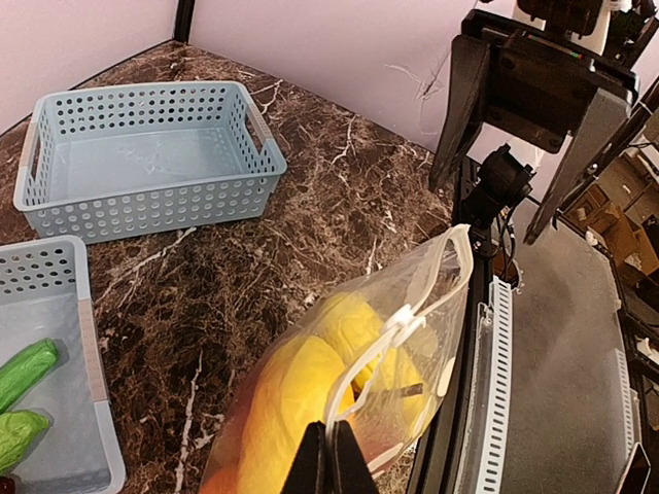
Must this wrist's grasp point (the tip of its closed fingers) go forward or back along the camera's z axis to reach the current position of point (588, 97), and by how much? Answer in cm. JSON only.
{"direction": "forward", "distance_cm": 3.3}

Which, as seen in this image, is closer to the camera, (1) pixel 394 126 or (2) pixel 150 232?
(2) pixel 150 232

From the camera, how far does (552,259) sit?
61.6cm

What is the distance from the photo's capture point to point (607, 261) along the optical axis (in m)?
0.724

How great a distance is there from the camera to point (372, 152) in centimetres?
61.1

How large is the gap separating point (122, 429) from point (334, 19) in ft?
2.502

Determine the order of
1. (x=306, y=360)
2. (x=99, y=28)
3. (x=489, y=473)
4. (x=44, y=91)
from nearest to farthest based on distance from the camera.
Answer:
(x=306, y=360), (x=489, y=473), (x=44, y=91), (x=99, y=28)

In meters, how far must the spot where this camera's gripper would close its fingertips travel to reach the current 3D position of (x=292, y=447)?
0.054

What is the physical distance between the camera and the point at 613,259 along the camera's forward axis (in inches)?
29.70

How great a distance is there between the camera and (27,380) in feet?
0.708

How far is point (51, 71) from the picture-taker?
1.407 ft

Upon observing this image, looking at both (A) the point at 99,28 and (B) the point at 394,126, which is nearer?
(A) the point at 99,28

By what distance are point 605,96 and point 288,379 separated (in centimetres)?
20.0

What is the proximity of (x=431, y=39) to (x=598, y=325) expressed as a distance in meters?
0.666

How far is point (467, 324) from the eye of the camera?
1.459 feet

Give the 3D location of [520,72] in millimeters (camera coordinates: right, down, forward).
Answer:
(102, -90, 145)

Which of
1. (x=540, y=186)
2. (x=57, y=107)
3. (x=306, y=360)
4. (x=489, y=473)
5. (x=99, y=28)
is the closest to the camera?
(x=306, y=360)

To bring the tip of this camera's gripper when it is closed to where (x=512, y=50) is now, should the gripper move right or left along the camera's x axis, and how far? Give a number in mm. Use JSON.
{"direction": "right", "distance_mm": 92}

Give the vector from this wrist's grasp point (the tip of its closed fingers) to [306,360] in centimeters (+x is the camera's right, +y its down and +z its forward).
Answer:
(-0.9, 0.0, 7.2)

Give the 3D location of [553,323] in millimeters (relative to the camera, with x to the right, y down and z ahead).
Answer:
(396, 128, 503)

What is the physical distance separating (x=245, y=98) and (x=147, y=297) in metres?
0.292

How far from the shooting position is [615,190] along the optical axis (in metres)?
2.932

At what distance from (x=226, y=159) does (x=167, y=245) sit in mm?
170

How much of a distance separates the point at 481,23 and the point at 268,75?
2.020ft

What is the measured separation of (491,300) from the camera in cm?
48.3

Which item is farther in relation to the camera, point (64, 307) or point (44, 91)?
point (44, 91)

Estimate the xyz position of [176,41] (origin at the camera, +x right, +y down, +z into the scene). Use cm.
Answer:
(-33.4, -47.9, 67.4)
